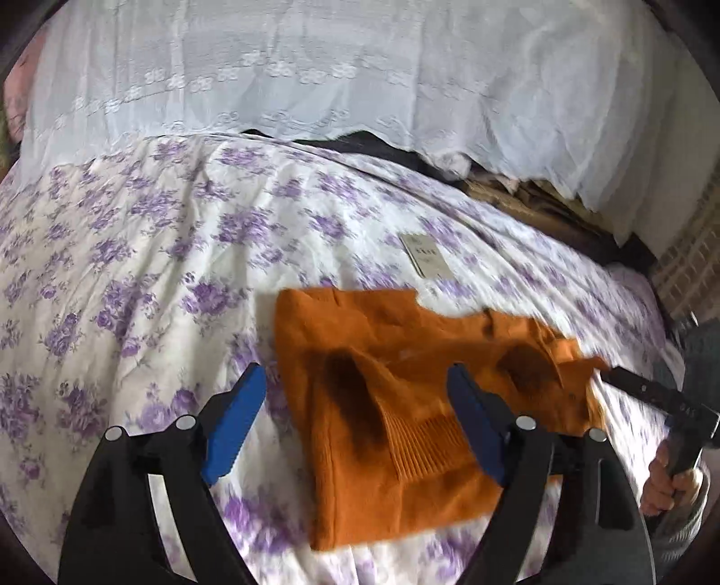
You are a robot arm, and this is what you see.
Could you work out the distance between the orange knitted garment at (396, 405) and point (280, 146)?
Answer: Roughly 442 millimeters.
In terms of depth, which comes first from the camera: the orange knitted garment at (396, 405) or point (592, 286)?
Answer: The orange knitted garment at (396, 405) is nearer the lens.
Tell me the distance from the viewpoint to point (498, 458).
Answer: 61 millimeters or so.
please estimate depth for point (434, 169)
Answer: Roughly 565 millimeters from the viewpoint.
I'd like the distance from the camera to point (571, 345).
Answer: I'd estimate 270 millimeters.
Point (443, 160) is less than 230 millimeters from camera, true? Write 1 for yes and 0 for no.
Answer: 0
